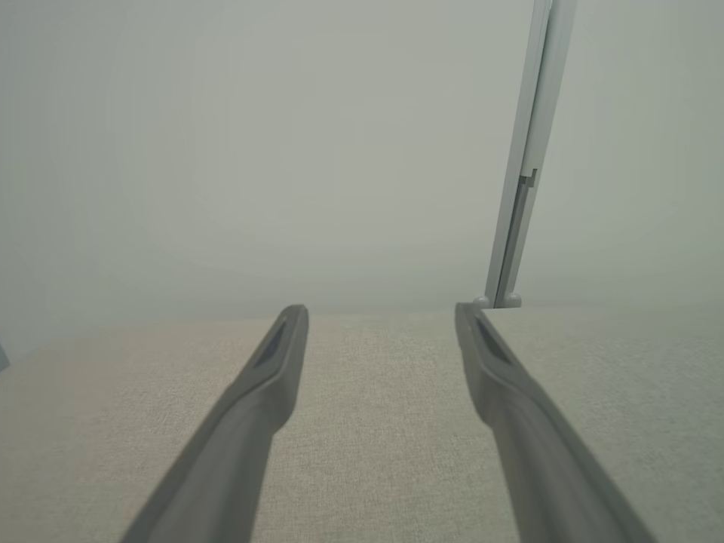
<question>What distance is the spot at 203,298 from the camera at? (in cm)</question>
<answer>69.7 centimeters</answer>
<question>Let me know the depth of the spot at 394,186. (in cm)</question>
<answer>65.5 centimeters</answer>
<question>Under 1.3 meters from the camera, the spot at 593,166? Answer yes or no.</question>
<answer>yes</answer>
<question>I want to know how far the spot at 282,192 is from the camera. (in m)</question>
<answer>0.641 meters</answer>
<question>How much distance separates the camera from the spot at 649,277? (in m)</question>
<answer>0.785 meters</answer>
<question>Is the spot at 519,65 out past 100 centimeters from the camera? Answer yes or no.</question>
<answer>no</answer>
